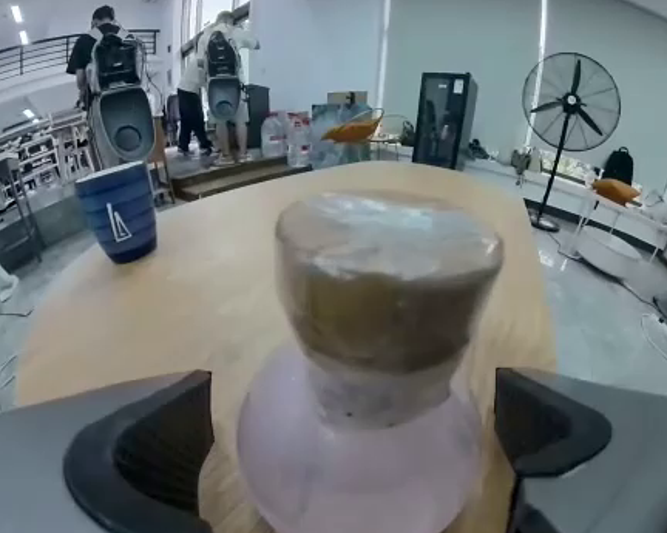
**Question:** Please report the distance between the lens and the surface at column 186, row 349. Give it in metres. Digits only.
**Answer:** 0.14

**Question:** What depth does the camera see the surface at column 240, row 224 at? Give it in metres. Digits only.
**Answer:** 0.30

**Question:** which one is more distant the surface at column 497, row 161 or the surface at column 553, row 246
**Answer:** surface at column 497, row 161

